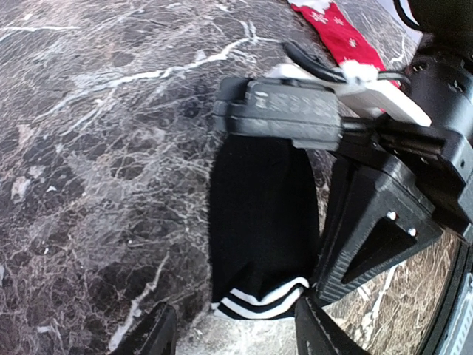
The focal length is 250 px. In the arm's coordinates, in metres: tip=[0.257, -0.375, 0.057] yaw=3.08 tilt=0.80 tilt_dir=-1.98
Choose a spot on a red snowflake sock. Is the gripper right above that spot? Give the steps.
Red snowflake sock: at (341, 37)
Going straight down, the gripper lands at: (210, 298)
Error right in the picture ≈ 0.138 m
Error up in the picture ≈ 0.241 m
Picture right, in the arm's axes = (cos(yaw), sin(yaw)) = (cos(3.08), sin(3.08)) = (-0.998, 0.062)
Picture up, in the arm's axes = (-sin(yaw), cos(yaw)) = (-0.062, -0.998)
Move = error right × picture right + error up × picture up = 0.138 × (-0.998, 0.062) + 0.241 × (-0.062, -0.998) = (-0.153, -0.232) m
New position = tip + move = (0.257, -0.375) + (-0.153, -0.232) = (0.104, -0.607) m
Length of the move = √((-0.153)² + (-0.232)²) = 0.278 m
Lined up (within 0.02 m)? 0.278 ≥ 0.02, so no
